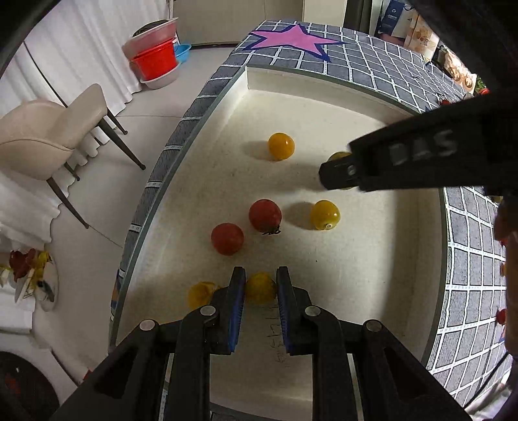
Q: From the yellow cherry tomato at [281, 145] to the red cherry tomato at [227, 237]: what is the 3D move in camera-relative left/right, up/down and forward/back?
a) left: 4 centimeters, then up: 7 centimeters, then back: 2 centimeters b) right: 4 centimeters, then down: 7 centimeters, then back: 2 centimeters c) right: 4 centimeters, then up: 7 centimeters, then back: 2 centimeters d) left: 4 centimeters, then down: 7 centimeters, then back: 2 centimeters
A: d)
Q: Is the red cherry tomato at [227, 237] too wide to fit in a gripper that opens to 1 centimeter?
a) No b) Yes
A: b)
